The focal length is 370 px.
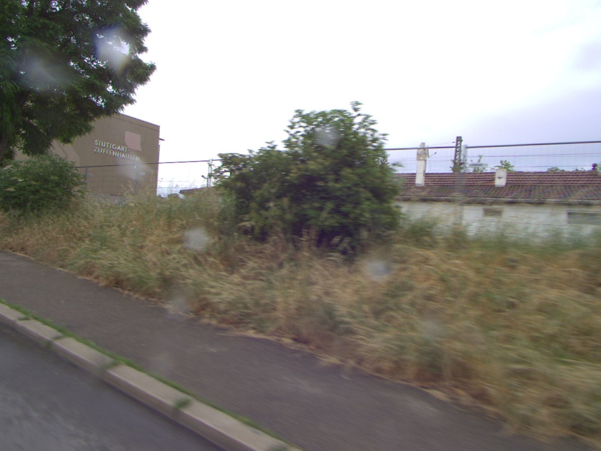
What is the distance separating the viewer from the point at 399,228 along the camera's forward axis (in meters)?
6.51

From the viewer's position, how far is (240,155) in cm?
755

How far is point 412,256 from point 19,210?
9753 mm

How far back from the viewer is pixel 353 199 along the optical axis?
21.1 ft

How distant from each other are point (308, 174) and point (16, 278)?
5256 mm

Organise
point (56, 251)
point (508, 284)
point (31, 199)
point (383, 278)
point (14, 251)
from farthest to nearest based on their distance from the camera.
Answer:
point (31, 199)
point (14, 251)
point (56, 251)
point (383, 278)
point (508, 284)

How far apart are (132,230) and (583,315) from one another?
830 cm

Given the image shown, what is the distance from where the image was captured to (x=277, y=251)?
6.46 metres

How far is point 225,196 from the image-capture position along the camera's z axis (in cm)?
896

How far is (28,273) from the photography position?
6.87m

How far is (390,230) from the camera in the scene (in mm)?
6685

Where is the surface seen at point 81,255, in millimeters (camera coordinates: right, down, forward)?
(-4360, 566, 7492)

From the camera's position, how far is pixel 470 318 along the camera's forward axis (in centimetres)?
405

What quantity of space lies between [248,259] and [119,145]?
38213mm

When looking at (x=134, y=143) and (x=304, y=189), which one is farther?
(x=134, y=143)

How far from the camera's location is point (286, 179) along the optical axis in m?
6.75

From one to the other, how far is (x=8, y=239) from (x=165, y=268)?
17.5 feet

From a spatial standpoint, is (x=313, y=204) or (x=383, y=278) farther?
(x=313, y=204)

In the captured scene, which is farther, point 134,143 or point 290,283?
point 134,143

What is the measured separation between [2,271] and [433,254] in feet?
24.8

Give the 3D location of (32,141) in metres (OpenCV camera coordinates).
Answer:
(-11.69, -3.52, 16.64)

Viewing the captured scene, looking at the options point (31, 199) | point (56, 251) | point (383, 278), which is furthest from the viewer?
point (31, 199)

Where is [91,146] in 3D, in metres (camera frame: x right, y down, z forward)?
(-20.40, -7.39, 37.08)
